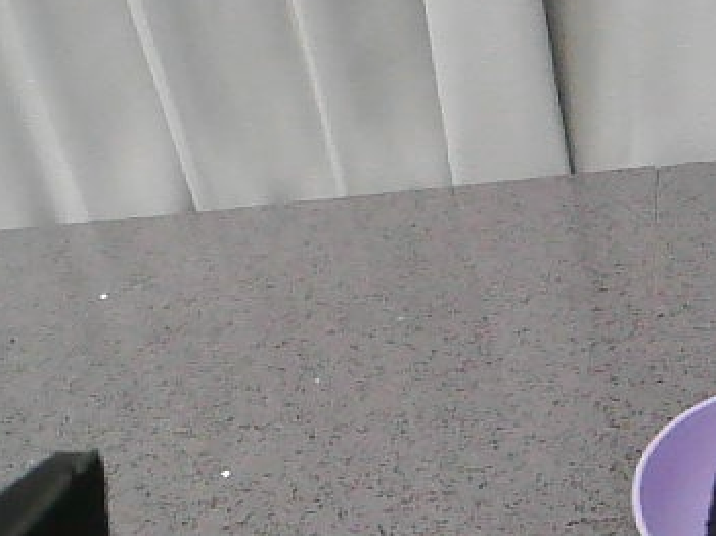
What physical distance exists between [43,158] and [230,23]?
0.233 meters

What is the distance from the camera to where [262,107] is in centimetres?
82.9

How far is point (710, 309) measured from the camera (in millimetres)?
562

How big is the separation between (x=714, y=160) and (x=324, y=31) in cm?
30.8

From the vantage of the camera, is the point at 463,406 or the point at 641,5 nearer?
the point at 463,406

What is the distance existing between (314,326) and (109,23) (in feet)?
1.100

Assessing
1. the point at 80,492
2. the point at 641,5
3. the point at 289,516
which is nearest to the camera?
the point at 80,492

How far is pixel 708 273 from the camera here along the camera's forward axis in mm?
597

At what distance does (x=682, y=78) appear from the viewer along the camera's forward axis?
28.74 inches

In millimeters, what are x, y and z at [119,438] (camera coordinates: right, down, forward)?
(-137, 99, 592)

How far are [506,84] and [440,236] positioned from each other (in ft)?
0.419

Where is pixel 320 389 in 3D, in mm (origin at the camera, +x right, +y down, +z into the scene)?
(-22, 71, 586)

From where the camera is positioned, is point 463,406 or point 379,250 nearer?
point 463,406

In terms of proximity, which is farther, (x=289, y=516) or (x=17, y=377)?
(x=17, y=377)

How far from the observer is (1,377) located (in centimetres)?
69.3

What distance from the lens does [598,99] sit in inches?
29.74

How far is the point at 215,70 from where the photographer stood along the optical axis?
32.20 inches

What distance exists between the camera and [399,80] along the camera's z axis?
2.568 ft

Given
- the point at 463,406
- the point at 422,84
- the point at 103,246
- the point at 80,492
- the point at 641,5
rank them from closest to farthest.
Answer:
the point at 80,492
the point at 463,406
the point at 641,5
the point at 422,84
the point at 103,246

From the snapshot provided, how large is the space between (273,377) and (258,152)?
28.9cm

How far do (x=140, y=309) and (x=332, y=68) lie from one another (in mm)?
234

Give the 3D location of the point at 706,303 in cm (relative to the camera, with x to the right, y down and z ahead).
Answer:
(19.9, 2.0, 57.0)

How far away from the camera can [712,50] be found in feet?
2.344
